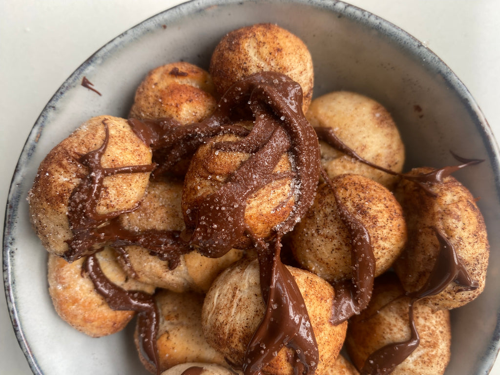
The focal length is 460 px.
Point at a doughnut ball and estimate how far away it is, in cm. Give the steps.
Location: (452, 226)
Edges: (430, 168), (453, 307)
Size in the image = √((453 − 430)² + (307 − 168)²) = 141 px
Real size ≈ 4.5 cm
Depth = focal length × real size ÷ size in the image = 460 × 4.5 ÷ 141 = 14.7 cm
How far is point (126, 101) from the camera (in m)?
0.170
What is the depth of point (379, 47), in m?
0.160
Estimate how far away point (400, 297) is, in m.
0.155
